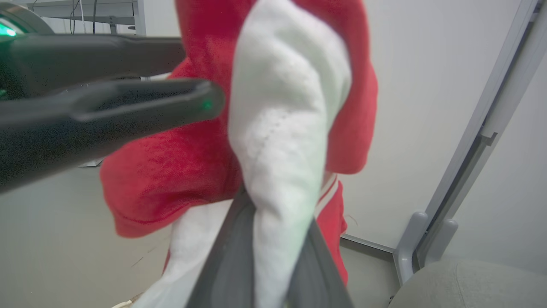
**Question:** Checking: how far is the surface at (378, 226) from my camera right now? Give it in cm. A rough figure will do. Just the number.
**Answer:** 66

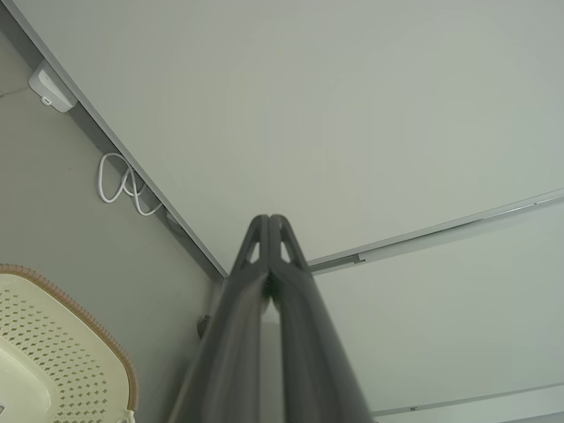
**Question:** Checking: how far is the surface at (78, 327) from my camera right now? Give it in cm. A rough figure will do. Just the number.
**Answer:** 40

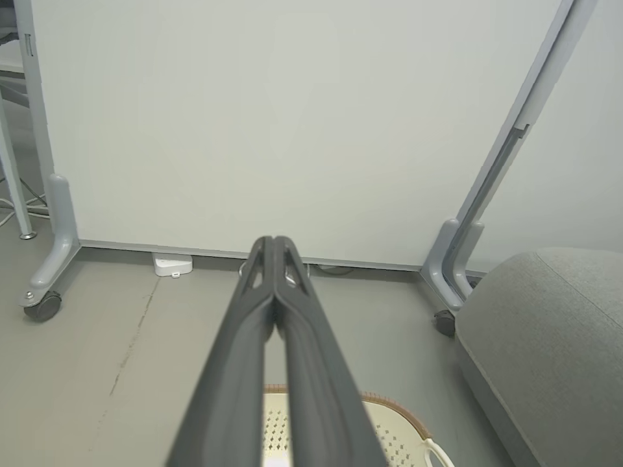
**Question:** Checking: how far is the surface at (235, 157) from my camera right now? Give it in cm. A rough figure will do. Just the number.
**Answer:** 67

